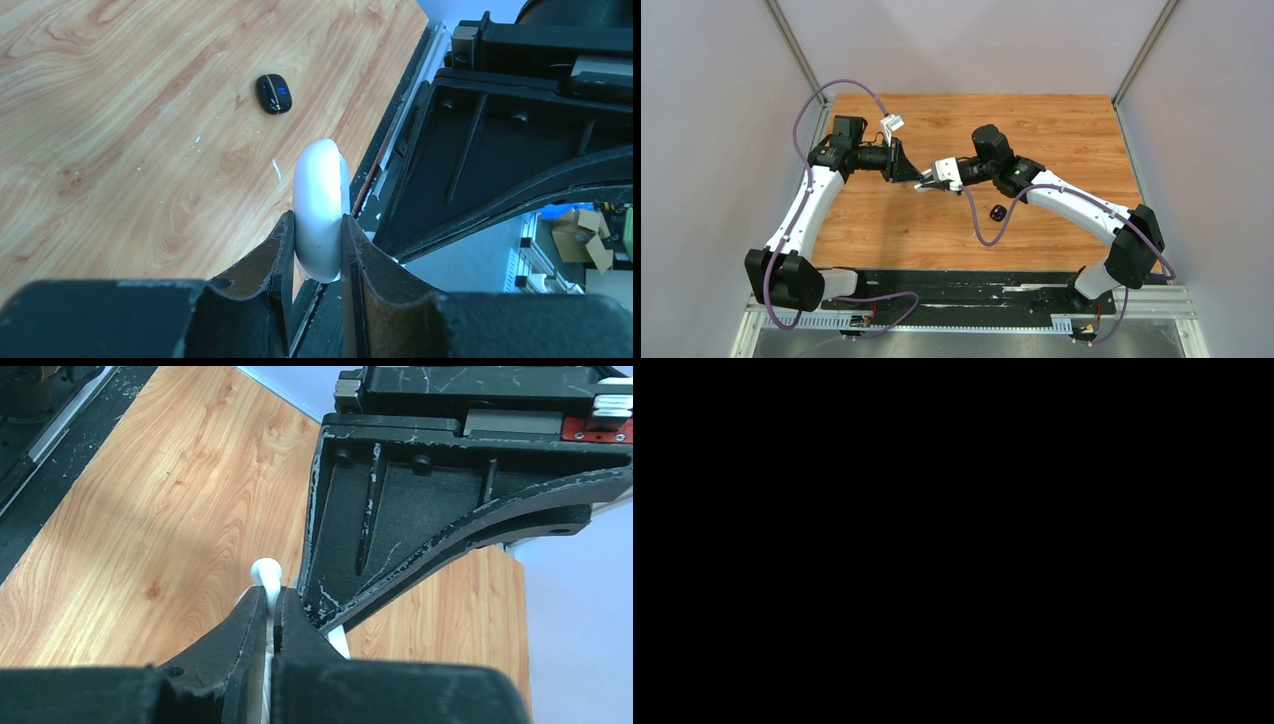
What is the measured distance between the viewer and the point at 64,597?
0.333 meters

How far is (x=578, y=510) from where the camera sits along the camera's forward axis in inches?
6.22

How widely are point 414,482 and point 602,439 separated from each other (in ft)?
0.182

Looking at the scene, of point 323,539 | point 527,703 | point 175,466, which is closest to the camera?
point 323,539

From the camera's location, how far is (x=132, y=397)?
453 millimetres

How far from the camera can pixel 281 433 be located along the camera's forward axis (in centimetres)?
56.0

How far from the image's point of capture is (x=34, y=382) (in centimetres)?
29.5

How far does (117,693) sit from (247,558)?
428mm

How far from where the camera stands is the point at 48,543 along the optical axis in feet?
1.122

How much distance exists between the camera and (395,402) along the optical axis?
145mm

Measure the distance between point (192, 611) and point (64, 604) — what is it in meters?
0.115

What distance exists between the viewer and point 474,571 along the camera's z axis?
692 mm

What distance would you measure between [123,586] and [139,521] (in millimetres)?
72

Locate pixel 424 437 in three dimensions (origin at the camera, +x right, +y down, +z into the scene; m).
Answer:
(0.036, -0.036, 0.138)

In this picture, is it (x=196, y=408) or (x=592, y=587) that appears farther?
(x=592, y=587)

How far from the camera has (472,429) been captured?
0.457 feet

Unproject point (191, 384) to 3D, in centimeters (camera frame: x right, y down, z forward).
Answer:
(-16.2, -20.7, 50.1)

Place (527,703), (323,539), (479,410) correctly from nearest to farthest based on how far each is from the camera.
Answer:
(479,410), (323,539), (527,703)

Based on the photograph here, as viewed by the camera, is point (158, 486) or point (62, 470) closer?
point (62, 470)

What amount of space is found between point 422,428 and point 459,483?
0.024m

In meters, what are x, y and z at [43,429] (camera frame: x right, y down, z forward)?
(-0.270, -0.115, 0.372)
